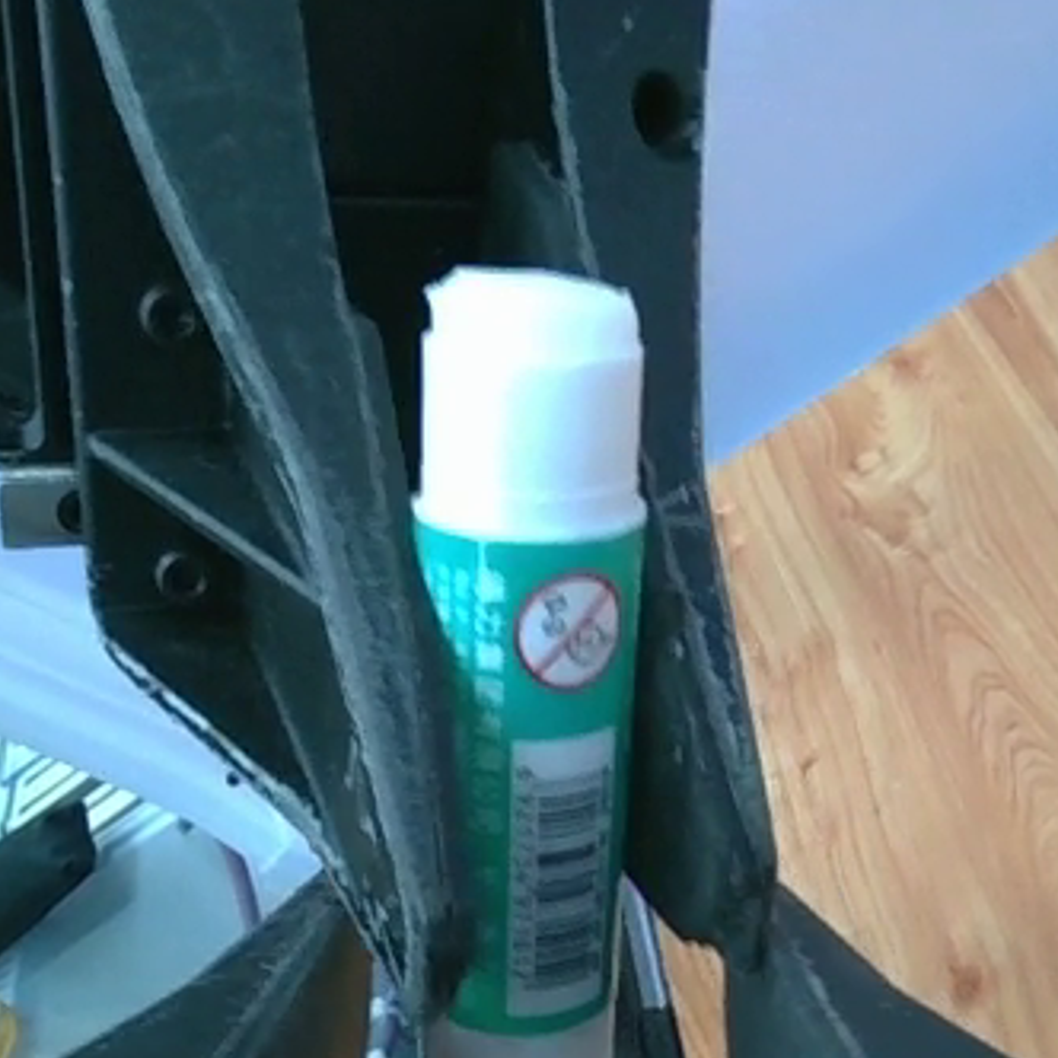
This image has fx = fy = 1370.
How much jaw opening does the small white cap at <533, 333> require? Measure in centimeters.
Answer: 1.7 centimeters
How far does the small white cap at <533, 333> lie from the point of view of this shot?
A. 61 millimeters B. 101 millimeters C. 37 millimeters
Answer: B.
